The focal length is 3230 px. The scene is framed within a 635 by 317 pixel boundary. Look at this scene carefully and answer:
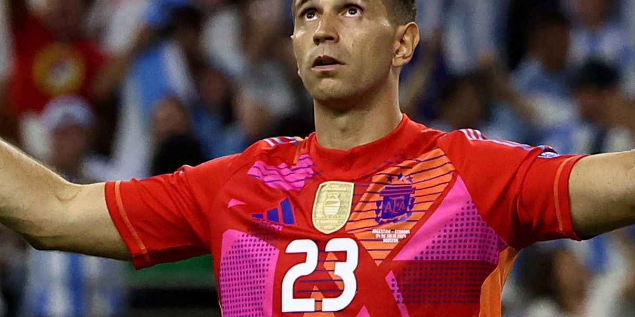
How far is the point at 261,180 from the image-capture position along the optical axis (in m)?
9.32

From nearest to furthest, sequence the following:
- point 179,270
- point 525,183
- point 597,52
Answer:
point 525,183
point 179,270
point 597,52

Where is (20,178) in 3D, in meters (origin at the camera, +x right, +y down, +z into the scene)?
(-0.85, 0.06, 9.19)

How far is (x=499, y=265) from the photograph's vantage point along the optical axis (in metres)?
8.85

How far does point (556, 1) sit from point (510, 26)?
1.96 feet

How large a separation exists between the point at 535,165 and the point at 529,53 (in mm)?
12372

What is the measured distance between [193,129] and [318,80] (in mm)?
10774

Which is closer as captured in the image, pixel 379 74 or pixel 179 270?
pixel 379 74

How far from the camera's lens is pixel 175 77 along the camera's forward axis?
20.3 metres

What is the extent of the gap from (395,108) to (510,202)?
0.94 meters

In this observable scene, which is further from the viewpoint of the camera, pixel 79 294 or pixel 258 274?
pixel 79 294

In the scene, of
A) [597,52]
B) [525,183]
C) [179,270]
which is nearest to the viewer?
[525,183]

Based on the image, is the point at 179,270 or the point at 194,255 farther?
the point at 179,270

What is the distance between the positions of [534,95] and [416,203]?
11.5 m

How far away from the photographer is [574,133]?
19.2 meters

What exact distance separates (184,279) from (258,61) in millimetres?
3587

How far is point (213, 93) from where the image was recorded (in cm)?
2034

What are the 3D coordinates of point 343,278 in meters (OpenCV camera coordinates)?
(0.07, 0.32, 8.69)

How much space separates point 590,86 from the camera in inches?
764

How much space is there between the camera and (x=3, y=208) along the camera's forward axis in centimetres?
916

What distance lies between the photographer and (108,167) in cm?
1996

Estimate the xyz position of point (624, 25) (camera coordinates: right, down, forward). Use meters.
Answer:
(2.06, -0.90, 21.73)

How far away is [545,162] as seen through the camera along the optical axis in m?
8.58
